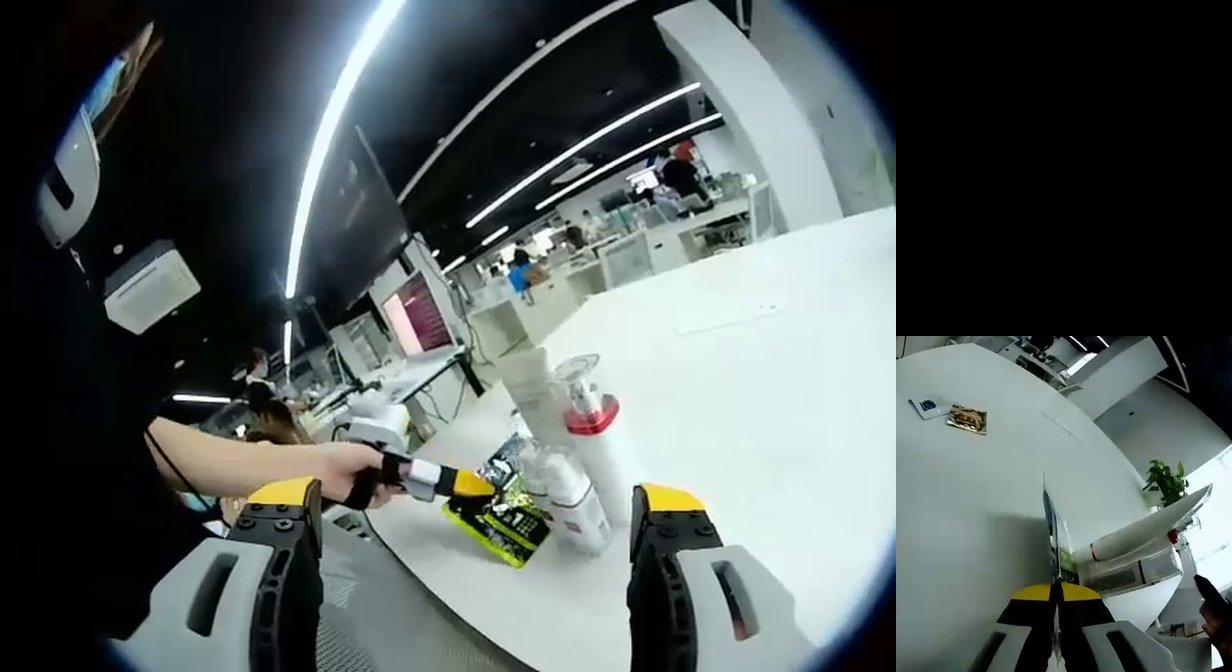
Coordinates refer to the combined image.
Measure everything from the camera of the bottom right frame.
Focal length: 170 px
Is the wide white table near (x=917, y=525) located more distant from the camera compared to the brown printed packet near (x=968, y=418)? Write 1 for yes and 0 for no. 0
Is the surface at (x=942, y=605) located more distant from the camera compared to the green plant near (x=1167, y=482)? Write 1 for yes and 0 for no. 0
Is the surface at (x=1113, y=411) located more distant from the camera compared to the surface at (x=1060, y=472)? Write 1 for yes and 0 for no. 1
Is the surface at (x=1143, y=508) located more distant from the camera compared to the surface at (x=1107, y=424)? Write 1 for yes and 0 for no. 0
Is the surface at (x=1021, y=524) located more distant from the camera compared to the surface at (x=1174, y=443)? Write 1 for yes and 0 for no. 0
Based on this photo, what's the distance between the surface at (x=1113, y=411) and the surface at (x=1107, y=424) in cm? 37.2
